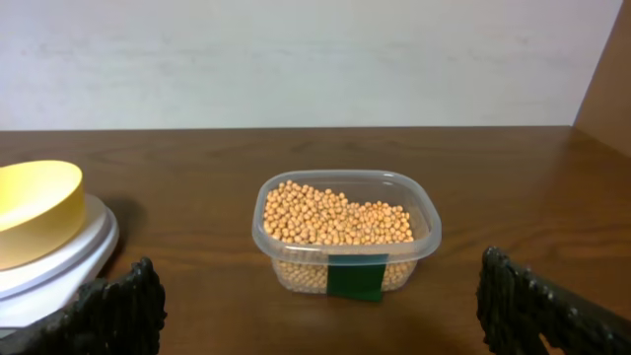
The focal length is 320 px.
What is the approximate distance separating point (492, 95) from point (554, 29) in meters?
0.14

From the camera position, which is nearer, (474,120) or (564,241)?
(564,241)

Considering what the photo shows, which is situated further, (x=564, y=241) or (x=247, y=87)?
(x=247, y=87)

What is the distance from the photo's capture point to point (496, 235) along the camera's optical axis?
36.1 centimetres

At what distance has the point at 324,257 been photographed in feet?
0.78

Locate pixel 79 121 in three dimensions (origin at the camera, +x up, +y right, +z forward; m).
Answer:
(0.101, -0.435, 0.591)

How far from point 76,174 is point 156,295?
284mm

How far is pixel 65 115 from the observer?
1.919ft

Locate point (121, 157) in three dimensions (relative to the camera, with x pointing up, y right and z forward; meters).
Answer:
(0.030, -0.308, 0.514)

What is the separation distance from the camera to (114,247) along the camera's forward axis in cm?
34.1

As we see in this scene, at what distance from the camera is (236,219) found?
0.38 metres

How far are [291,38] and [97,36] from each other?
31.8 cm

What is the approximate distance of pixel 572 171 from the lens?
48.7 centimetres

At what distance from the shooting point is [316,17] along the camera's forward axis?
523 mm

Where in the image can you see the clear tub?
(344, 266)

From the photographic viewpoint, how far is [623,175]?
0.48 m

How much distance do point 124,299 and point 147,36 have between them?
0.56m
